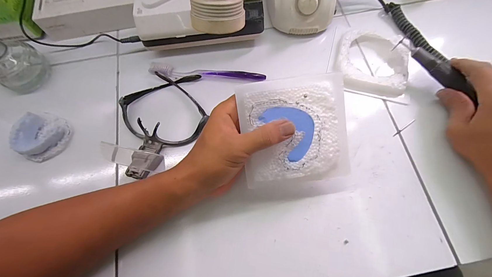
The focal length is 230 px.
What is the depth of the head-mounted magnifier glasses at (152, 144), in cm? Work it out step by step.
Opposite edges: (111, 162), (201, 76)
Real span ≈ 18.1 cm
Span in the image = √((201 - 111)² + (162 - 76)²) = 124 px
Distance = focal length × real span / span in the image = 230 × 18.1 / 124 = 33.6 cm
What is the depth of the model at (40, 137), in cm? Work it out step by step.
Opposite edges: (9, 137), (71, 137)
Real span ≈ 9.0 cm
Span in the image = 71 - 9 = 62 px
Distance = focal length × real span / span in the image = 230 × 9.0 / 62 = 33.4 cm
